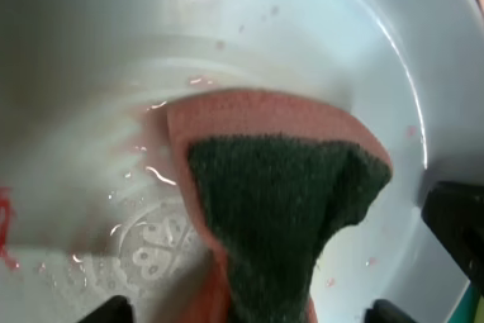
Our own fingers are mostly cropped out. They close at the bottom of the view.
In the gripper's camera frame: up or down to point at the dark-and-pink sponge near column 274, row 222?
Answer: Needs to go up.
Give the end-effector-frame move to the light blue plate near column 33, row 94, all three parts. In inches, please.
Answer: Should be 1.8 in left, 1.9 in up and 0.6 in forward.
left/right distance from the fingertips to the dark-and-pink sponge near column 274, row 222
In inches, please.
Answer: 0.2 in right to line up with the dark-and-pink sponge near column 274, row 222.
